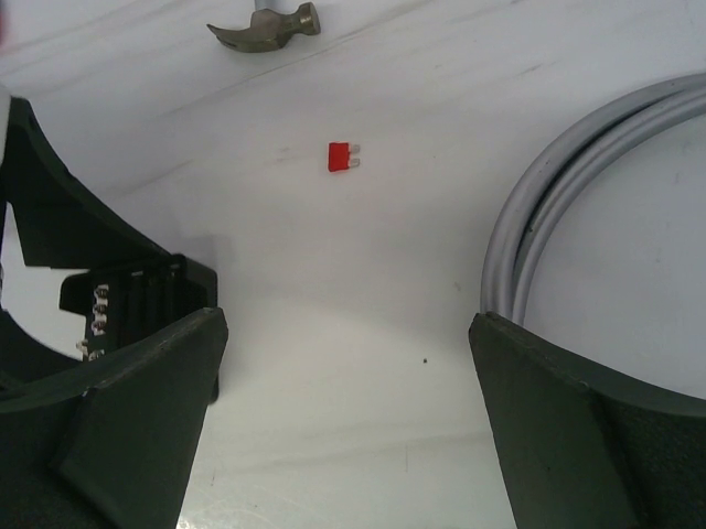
Prompt: Report the point-to-point distance between the spot at pixel (451, 32) and the spot at pixel (688, 245). Use cm. No need to be exact. Tell me briefly.
Response: Around 19 cm.

Prompt: Could you estimate how far the spot at pixel (688, 245) is from the camera? Use cm. No need to be exact. Tell me briefly.
Response: About 21 cm.

Prompt: Compute the depth of the spot at pixel (386, 276) in camera coordinates. Use cm. No need to be exact. Answer in a sentence.
Response: The depth is 25 cm.

Prompt: Say the depth of the spot at pixel (382, 503). Use cm. No need to be exact. Answer in a sentence.
Response: It's about 22 cm away.

